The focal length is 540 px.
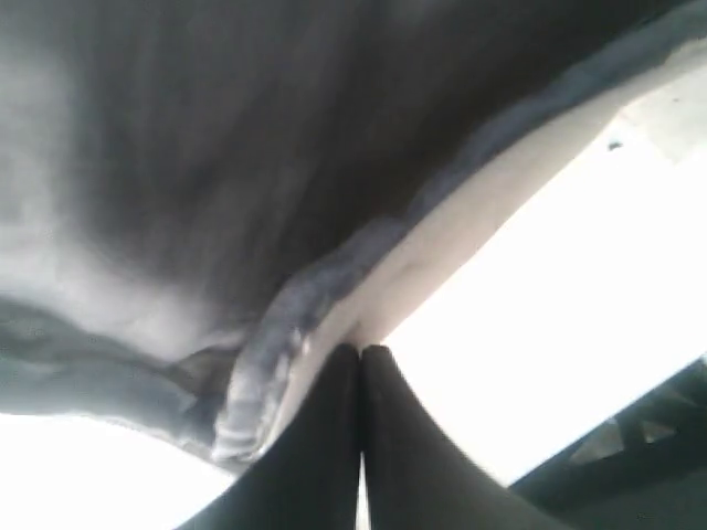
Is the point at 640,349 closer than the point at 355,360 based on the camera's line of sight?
No

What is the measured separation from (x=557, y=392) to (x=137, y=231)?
164 millimetres

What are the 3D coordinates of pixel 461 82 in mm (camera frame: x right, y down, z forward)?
(30, -44, 152)

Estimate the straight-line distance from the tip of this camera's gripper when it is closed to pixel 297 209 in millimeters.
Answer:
77

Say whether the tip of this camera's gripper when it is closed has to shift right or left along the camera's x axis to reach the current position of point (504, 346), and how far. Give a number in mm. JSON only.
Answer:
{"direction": "right", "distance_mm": 54}

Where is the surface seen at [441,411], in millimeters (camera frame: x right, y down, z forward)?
(36, 70, 223)

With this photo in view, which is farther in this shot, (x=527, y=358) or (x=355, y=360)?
(x=527, y=358)

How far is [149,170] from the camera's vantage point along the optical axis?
0.591ft

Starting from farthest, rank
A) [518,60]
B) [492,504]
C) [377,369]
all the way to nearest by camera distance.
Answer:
[518,60], [377,369], [492,504]

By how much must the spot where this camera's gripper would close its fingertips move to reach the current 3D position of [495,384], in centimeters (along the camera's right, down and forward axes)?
(5.4, 2.4, 9.1)

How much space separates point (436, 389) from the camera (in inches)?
8.57

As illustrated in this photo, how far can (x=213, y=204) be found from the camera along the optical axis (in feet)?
0.610

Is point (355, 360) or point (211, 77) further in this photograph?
point (211, 77)

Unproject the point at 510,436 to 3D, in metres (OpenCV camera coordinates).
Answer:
(0.064, 0.079, 0.221)

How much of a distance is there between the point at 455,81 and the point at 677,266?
9.0cm

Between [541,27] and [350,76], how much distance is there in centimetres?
5.3

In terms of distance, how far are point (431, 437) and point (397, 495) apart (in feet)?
0.051

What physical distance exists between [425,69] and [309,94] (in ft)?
0.115

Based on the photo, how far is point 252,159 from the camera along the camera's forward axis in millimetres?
177

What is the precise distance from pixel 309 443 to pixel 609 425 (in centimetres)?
16.9

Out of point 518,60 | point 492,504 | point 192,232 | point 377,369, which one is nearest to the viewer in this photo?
point 492,504

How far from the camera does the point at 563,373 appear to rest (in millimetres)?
200

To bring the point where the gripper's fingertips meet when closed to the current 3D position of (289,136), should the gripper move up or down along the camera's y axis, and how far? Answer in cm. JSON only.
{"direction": "up", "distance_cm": 6.5}

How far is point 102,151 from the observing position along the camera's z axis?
176 millimetres

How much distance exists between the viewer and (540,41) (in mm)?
144

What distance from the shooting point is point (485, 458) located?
8.99 inches

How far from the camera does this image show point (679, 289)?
173 millimetres
